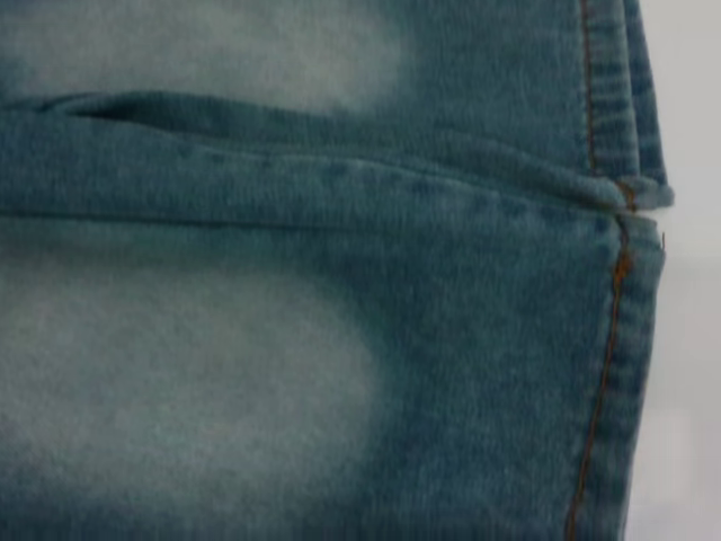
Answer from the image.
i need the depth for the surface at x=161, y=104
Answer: approx. 10.2 inches
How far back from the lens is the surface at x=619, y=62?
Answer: approx. 10.5 inches
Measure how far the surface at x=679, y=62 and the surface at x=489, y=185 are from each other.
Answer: approx. 3.8 inches
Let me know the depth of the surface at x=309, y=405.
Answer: approx. 8.8 inches
